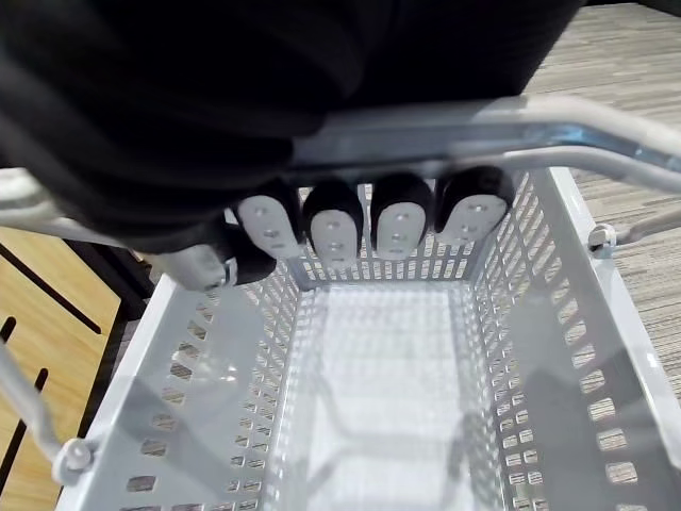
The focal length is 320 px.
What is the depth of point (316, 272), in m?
0.398
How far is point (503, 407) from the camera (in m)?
0.274
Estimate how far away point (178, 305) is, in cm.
21.0
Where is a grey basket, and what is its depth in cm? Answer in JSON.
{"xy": [485, 375], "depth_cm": 31.7}
